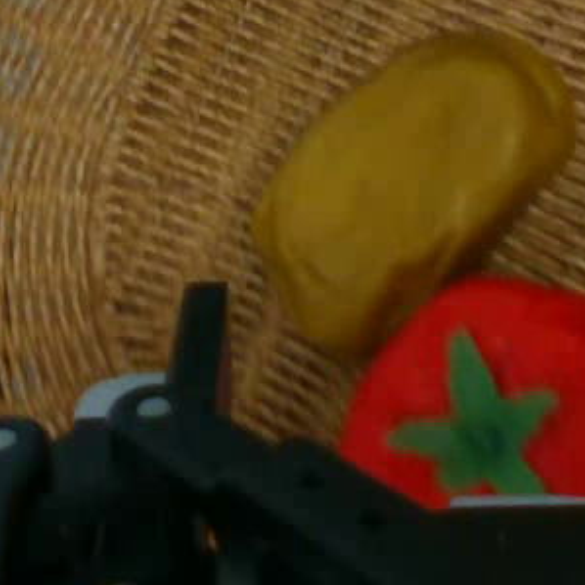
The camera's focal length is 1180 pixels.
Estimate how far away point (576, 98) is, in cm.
30.9
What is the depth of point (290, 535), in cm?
11.1
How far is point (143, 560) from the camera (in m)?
0.137
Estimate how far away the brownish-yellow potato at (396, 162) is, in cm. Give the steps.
Real span ≈ 5.1 cm
Edge pixels: (343, 97), (476, 258)
Span in the image = √((476 - 343)² + (258 - 97)²) = 209 px
Depth = focal length × real span / span in the image = 1180 × 5.1 / 209 = 28.8 cm
